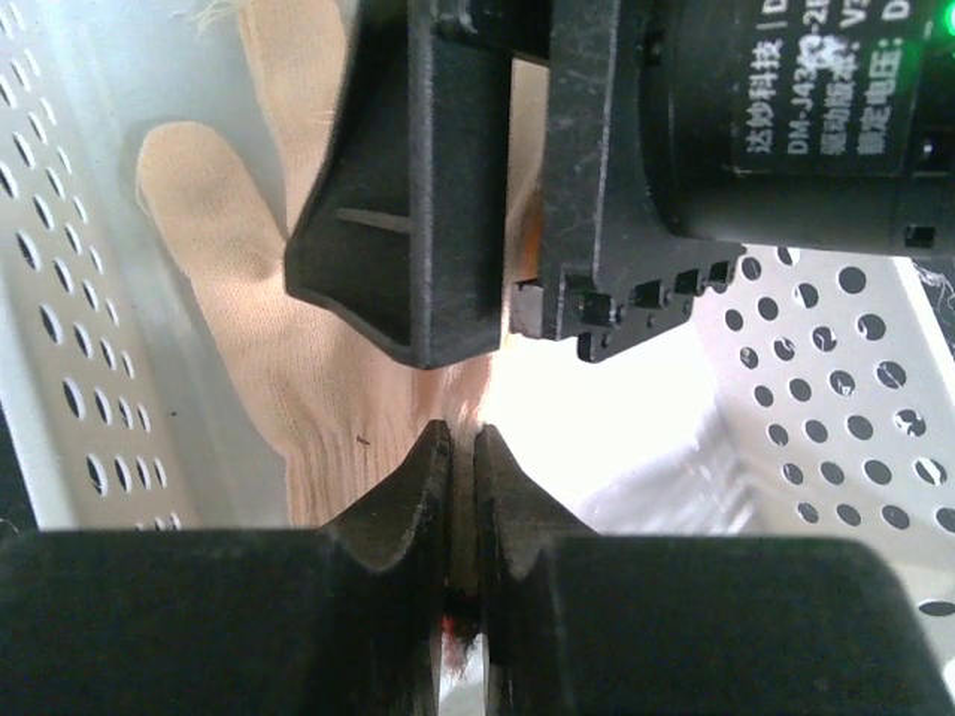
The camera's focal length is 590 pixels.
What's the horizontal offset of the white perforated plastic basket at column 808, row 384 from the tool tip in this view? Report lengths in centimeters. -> 11.6 to the right
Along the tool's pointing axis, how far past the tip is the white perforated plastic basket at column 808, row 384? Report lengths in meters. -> 0.040
